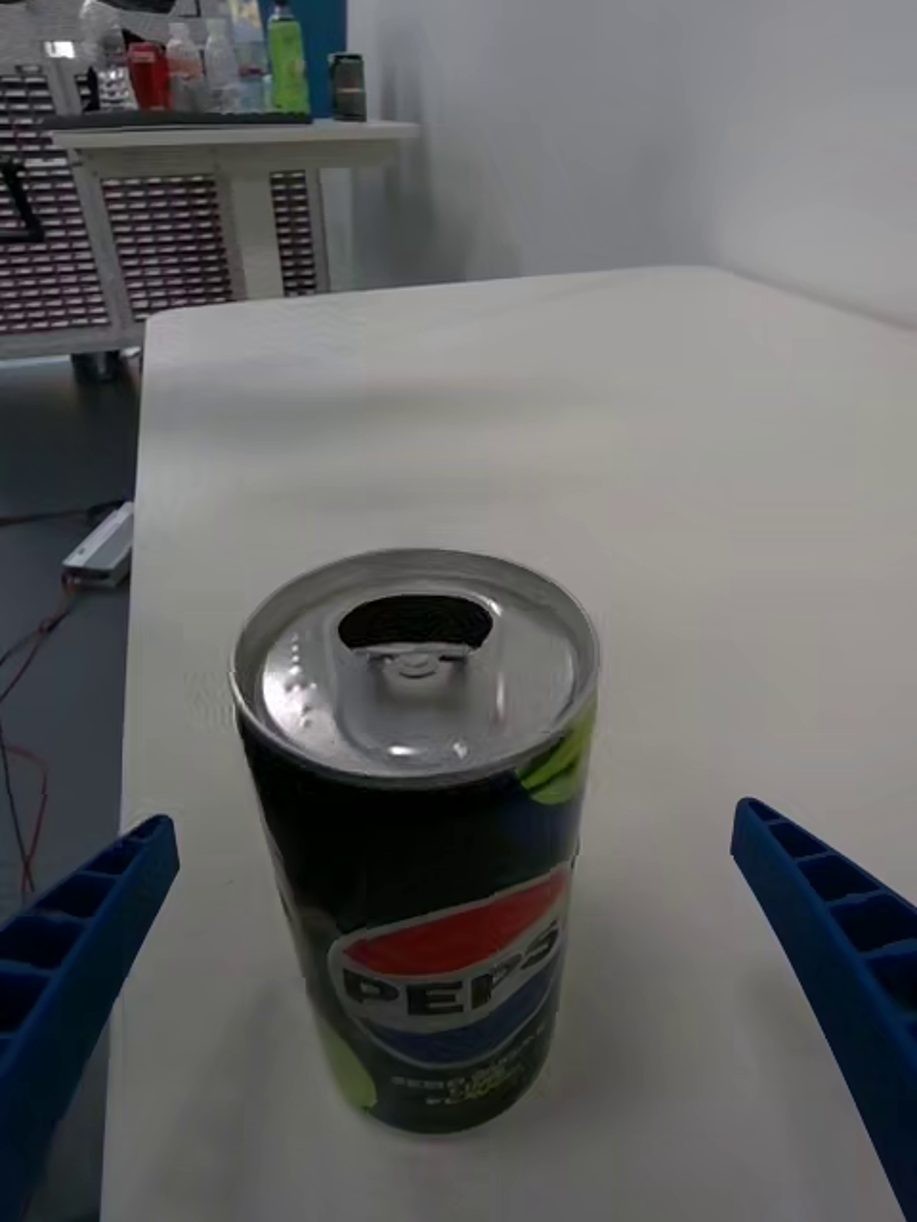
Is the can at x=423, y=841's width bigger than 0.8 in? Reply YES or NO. YES
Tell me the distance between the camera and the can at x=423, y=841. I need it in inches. ~3.6 in
